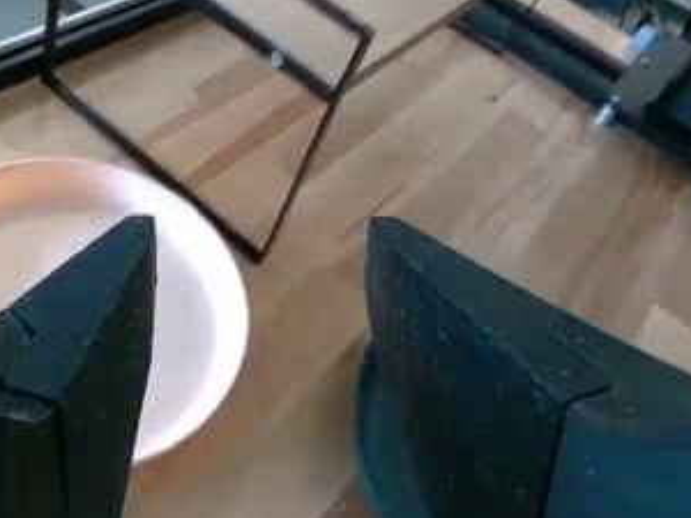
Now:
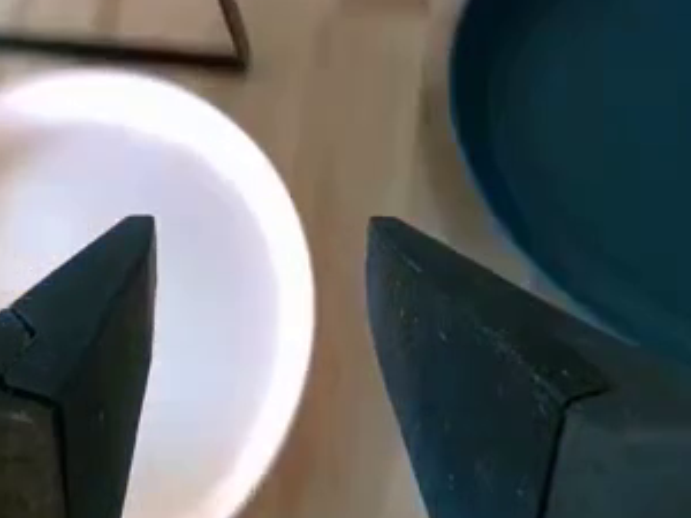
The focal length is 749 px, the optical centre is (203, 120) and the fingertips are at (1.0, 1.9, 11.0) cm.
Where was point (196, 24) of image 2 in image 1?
[250, 217]
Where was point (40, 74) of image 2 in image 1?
[141, 175]
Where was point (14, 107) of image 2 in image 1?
[115, 179]
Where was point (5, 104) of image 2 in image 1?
[111, 173]
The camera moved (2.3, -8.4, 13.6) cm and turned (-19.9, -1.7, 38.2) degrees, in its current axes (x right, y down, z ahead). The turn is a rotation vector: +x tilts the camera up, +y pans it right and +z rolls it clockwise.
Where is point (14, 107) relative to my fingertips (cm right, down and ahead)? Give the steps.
In image 1: (115, 179)
Lens distortion: small
Without the rotation = (115, 179) rotated by (19.9, 1.7, -38.2) degrees = (105, -30)
Disparity in y = -30 − 107 = -137 px
Pixels from centre = -30 − 120 = -150 px
Depth = (focal length × move down − pixels from centre × move ahead) ÷ disparity = (749 × (-8.4) − (-150) × 13.6) ÷ (-137) = (-6291.6 − (-2040)) ÷ (-137) = -4251.6 ÷ (-137) = 31.0 cm
Right of the camera = (x − centre x) × depth ÷ focal length = (14 − 203) × 31.0 ÷ 749 = -7.8 cm
Down from the camera = (y − centre y) × depth ÷ focal length = (107 − 120) × 31.0 ÷ 749 = -0.5 cm
Offset = (right, down, depth) − fingertips = (-7.8, -0.5, 31.0) − (1.0, 1.9, 11.0) = (-8.8, -2.4, 20.0) cm
Between the fingers? no
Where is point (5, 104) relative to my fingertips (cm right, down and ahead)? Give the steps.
In image 1: (111, 173)
Lens distortion: small
Without the rotation = (111, 173) rotated by (19.9, 1.7, -38.2) degrees = (98, -32)
Disparity in y = -32 − 104 = -136 px
Pixels from centre = -32 − 120 = -152 px
Depth = (focal length × move down − pixels from centre × move ahead) ÷ disparity = (749 × (-8.4) − (-152) × 13.6) ÷ (-136) = (-6291.6 − (-2067.2)) ÷ (-136) = -4224.4 ÷ (-136) = 31.1 cm
Right of the camera = (x − centre x) × depth ÷ focal length = (5 − 203) × 31.1 ÷ 749 = -8.2 cm
Down from the camera = (y − centre y) × depth ÷ focal length = (104 − 120) × 31.1 ÷ 749 = -0.7 cm
Offset = (right, down, depth) − fingertips = (-8.2, -0.7, 31.1) − (1.0, 1.9, 11.0) = (-9.2, -2.6, 20.1) cm
Between the fingers? no
